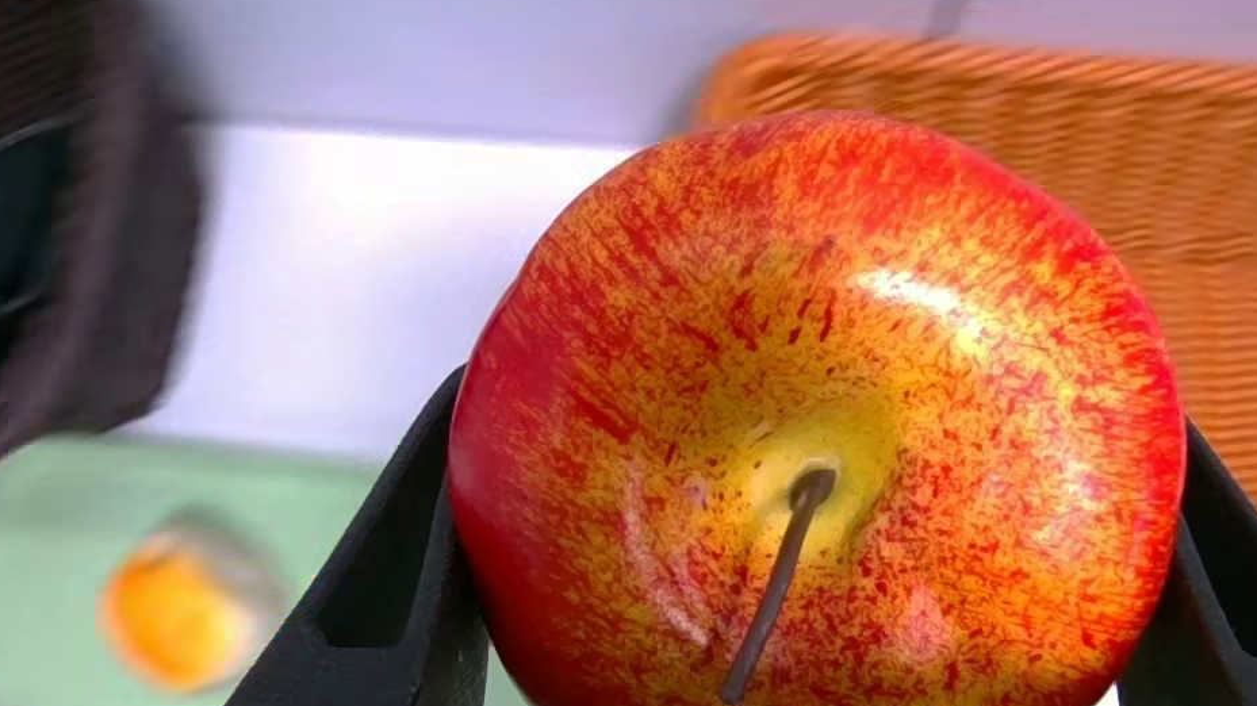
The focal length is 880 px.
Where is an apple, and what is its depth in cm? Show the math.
Position in the image: (817, 437)
Endpoints: (477, 579), (1167, 360)
Size in pixels = sqrt((1167 - 477)^2 + (579 - 360)^2) = 724 px
True size ≈ 6.7 cm
Depth = focal length * true size / size in pixels = 880 * 6.7 / 724 = 8.1 cm
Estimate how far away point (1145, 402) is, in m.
0.08
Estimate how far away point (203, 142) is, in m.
0.43
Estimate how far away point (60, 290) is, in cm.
29.5
